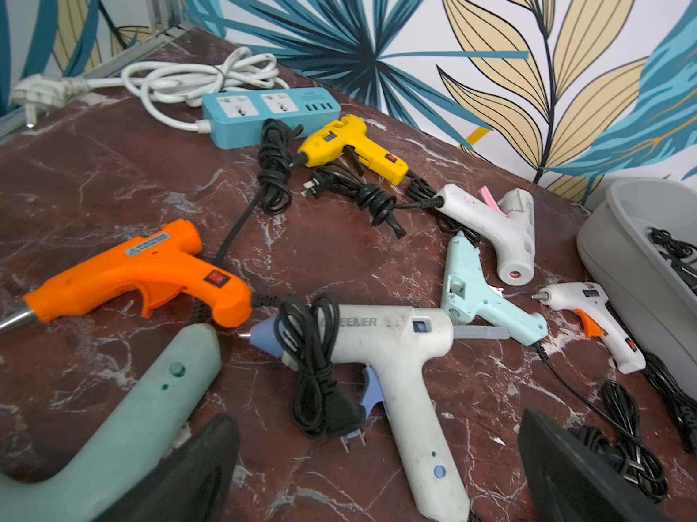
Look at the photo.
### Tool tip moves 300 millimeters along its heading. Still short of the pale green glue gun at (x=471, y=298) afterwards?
Nope.

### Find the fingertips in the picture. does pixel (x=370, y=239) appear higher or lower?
Pixel (x=370, y=239) is higher in the picture.

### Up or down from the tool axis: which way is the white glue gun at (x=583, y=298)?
In the gripper's own frame, the vertical direction toward the white glue gun at (x=583, y=298) is down.

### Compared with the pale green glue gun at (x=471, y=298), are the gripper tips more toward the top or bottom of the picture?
The gripper tips are closer to the bottom edge than the pale green glue gun at (x=471, y=298).

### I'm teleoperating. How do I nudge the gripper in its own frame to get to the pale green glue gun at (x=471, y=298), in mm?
Go 96 millimeters right, 85 millimeters down and 190 millimeters forward.

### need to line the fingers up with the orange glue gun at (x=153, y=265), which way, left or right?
I'm going with left.

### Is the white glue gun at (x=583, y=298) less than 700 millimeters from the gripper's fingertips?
Yep.

